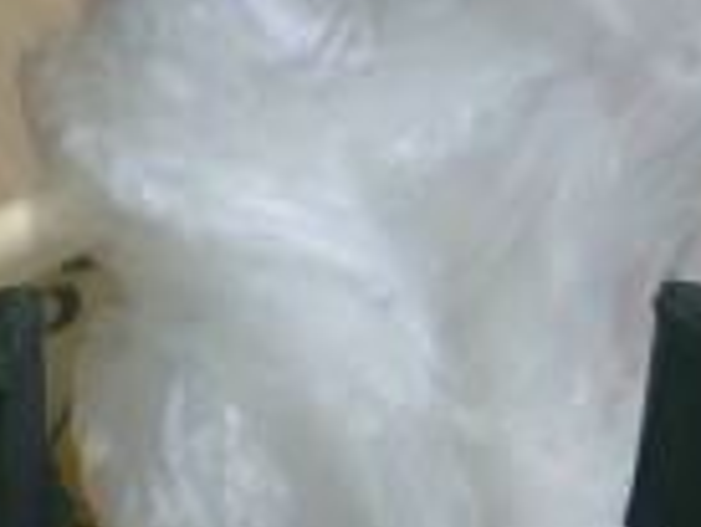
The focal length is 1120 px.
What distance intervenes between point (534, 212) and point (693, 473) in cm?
5.2

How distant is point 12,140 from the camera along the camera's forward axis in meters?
0.365

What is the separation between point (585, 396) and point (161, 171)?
5.8 centimetres

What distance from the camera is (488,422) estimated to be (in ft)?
0.436

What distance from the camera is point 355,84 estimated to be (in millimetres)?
138

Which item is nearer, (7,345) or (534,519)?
(7,345)

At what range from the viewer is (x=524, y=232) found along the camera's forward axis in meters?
0.139

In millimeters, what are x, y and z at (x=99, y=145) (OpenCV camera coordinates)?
(-32, -15, 141)

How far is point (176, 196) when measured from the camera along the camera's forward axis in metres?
0.135

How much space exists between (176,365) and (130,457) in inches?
0.48

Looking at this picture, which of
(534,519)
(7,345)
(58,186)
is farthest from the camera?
(58,186)

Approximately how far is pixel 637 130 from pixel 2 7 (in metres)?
0.320

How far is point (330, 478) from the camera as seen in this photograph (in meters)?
0.123

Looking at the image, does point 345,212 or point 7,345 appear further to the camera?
point 345,212

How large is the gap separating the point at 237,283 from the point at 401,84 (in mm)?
32

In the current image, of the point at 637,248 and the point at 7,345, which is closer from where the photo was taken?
the point at 7,345

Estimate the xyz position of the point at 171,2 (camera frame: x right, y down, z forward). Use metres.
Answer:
(-0.023, -0.033, 0.141)

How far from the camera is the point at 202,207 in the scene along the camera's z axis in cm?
13.4

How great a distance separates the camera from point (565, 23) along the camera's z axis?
0.140m

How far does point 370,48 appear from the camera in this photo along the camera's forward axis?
0.138 meters

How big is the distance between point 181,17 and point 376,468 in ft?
0.203

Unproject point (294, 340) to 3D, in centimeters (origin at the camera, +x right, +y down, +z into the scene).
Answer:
(-0.7, 0.9, 12.8)

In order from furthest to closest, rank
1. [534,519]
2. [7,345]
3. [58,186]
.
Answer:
[58,186], [534,519], [7,345]
